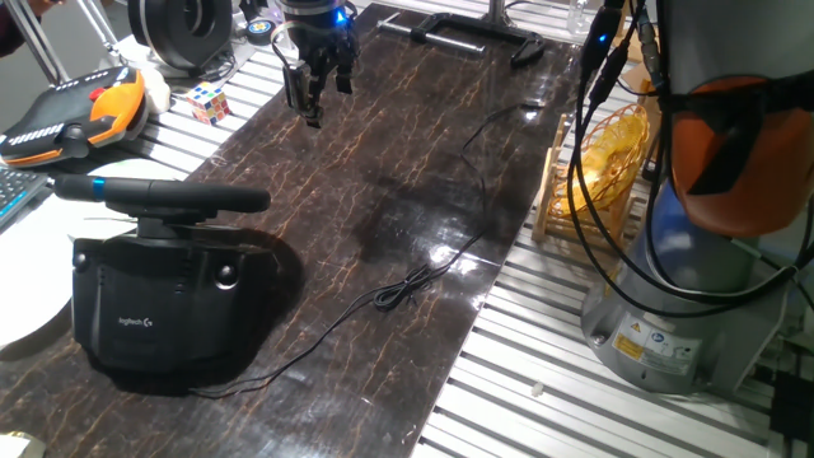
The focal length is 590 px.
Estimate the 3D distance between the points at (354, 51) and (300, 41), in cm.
11.9
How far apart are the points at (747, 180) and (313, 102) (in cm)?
51.1
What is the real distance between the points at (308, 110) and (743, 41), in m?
0.507
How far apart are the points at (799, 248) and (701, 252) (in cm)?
7.4
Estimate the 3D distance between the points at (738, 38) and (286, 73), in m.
0.491
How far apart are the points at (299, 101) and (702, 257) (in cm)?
49.4
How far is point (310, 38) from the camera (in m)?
0.712
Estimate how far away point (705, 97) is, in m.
0.470
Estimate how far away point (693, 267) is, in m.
0.650
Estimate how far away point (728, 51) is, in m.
0.448
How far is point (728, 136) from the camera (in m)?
0.467
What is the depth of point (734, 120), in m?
0.460
